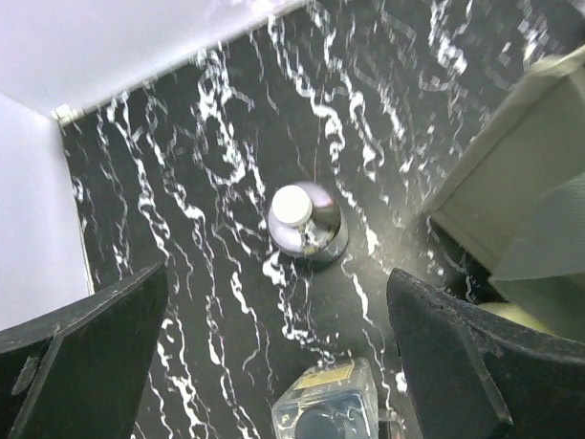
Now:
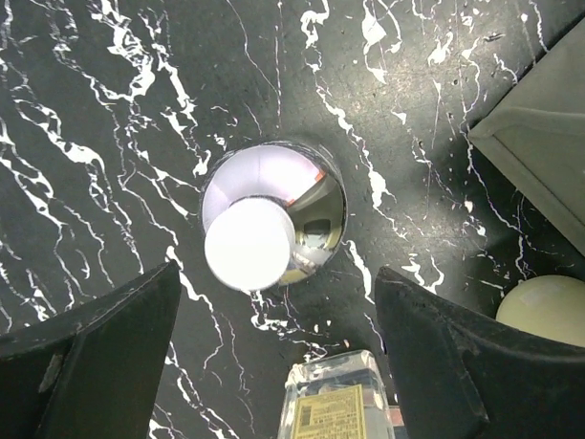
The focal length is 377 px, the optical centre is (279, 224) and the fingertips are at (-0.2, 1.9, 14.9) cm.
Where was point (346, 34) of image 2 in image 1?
[354, 155]
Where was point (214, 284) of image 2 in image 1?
[261, 300]
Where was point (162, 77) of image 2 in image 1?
[249, 173]
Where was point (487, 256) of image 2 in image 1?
[446, 289]
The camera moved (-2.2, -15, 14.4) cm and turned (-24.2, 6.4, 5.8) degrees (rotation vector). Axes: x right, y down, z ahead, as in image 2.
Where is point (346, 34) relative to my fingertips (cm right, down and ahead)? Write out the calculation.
Same point in image 1: (354, 155)
Lens distortion: small
Corrected for the turn = (354, 155) rotated by (24.2, -6.4, -5.8) degrees = (303, -40)
Parallax in y = -40 − 34 = -74 px
Pixels from centre = -40 − 224 = -264 px
Depth = (focal length × move down − pixels from centre × move ahead) ÷ parallax = (377 × (-15) − (-264) × 14.4) ÷ (-74) = (-5655 − (-3801.6)) ÷ (-74) = -1853.4 ÷ (-74) = 25.0 cm
Right of the camera ≈ 4.5 cm
Down from the camera ≈ -12.7 cm
From the fingertips = (right, down, depth) − fingertips = (4.5, -12.7, 25.0) − (-0.2, 1.9, 14.9) = (4.7, -14.6, 10.1) cm
Would the fingertips close on that exact spot? no
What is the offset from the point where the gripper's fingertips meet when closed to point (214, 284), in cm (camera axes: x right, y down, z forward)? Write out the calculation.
Same point in image 1: (261, 300)
Lens distortion: small
Corrected for the turn = (261, 300) rotated by (24.2, -6.4, -5.8) degrees = (217, 142)
Parallax in y = 142 − 284 = -142 px
Pixels from centre = 142 − 224 = -82 px
Depth = (focal length × move down − pixels from centre × move ahead) ÷ parallax = (377 × (-15) − (-82) × 14.4) ÷ (-142) = (-5655 − (-1180.8)) ÷ (-142) = -4474.2 ÷ (-142) = 31.5 cm
Right of the camera = (x − centre x) × depth ÷ focal length = (214 − 279) × 31.5 ÷ 377 = -5.4 cm
Down from the camera = (y − centre y) × depth ÷ focal length = (284 − 224) × 31.5 ÷ 377 = 5.0 cm
From the fingertips = (right, down, depth) − fingertips = (-5.4, 5.0, 31.5) − (-0.2, 1.9, 14.9) = (-5.2, 3.1, 16.6) cm
Would the fingertips close on that exact spot? no
